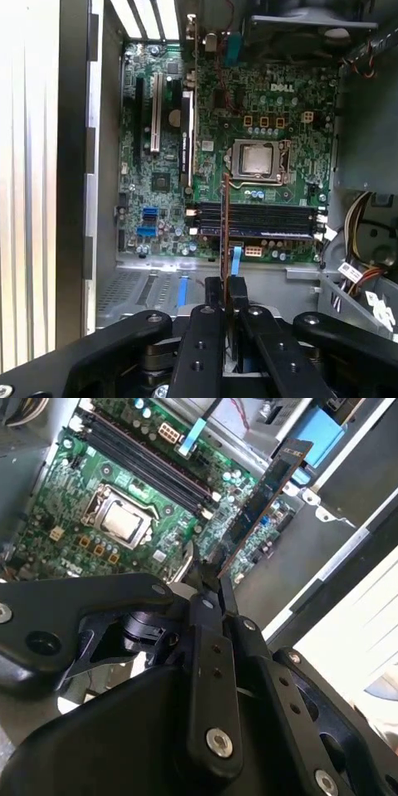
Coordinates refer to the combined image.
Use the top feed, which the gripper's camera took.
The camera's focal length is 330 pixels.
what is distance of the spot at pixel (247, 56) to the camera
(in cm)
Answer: Looks like 31.3 centimetres.
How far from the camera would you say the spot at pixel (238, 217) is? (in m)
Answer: About 0.381 metres from the camera.
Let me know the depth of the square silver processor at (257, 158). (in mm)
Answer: It's 376 millimetres away.
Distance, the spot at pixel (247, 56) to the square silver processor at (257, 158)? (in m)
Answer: About 0.112 metres.
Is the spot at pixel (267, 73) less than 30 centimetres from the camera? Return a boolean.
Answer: false
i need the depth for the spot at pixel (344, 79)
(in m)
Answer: Roughly 0.378 metres.
